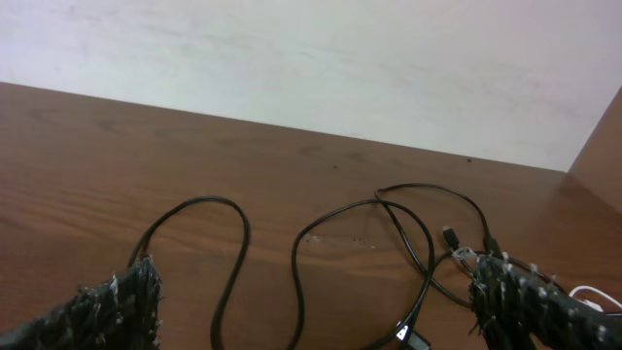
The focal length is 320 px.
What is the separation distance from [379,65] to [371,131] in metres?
0.123

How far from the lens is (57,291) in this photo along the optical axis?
0.255 meters

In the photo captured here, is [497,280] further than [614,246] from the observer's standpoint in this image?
No

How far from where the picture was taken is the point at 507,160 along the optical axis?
0.631 meters

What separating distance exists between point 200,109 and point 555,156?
0.703m

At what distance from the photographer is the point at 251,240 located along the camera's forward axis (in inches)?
13.38

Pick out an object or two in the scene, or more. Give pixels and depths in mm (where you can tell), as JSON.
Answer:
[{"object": "small plug", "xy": [416, 337]}, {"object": "pale wall", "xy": [292, 58], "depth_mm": 542}]

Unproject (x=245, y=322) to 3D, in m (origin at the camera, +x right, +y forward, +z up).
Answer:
(-0.052, 0.259, -0.123)

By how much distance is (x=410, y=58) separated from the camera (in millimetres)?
536

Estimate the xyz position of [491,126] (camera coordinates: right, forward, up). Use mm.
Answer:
(348, 595, 89)

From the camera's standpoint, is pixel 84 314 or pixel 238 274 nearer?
pixel 84 314

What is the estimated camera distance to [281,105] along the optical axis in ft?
1.917

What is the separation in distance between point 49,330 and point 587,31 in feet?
2.385

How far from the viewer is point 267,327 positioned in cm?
25.9

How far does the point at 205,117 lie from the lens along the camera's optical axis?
1.943 ft

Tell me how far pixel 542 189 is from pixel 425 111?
9.94 inches

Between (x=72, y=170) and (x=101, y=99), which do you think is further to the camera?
(x=101, y=99)

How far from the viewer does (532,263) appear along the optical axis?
381mm
